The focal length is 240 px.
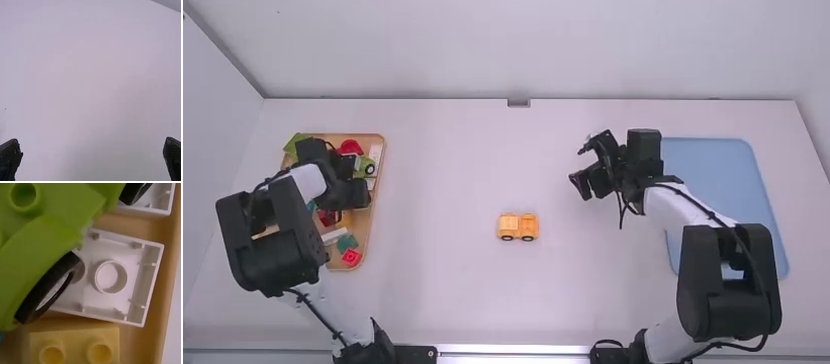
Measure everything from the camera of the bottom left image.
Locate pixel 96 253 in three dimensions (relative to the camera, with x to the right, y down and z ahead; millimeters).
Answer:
(2, -7, 91)

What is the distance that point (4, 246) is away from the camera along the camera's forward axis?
0.057m

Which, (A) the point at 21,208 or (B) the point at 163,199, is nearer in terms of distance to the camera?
(A) the point at 21,208

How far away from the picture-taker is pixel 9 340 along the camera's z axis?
3.81 inches

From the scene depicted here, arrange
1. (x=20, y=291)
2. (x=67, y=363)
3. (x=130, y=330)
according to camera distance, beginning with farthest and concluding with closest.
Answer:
(x=130, y=330)
(x=67, y=363)
(x=20, y=291)

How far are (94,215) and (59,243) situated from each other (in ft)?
0.051

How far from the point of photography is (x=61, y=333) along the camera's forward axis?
0.263 feet

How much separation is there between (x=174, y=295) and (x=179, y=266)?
0.013m

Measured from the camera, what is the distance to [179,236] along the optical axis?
9.4 cm

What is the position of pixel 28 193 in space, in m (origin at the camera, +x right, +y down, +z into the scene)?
(-0.018, -0.023, 0.068)

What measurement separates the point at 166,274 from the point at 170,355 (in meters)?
0.041

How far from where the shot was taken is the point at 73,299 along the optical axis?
8.9 centimetres

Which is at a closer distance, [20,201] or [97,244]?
[20,201]

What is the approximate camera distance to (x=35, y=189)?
66 millimetres

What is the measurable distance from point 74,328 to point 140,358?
37 millimetres

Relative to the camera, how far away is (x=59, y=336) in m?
0.080

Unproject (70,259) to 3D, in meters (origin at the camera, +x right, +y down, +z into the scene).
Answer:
(-0.006, -0.004, 0.067)

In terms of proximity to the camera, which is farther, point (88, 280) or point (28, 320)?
point (88, 280)

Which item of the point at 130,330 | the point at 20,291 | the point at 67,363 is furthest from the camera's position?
the point at 130,330

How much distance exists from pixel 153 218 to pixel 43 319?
58 millimetres

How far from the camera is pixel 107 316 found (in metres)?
0.089

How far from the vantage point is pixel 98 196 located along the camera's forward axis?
69 mm
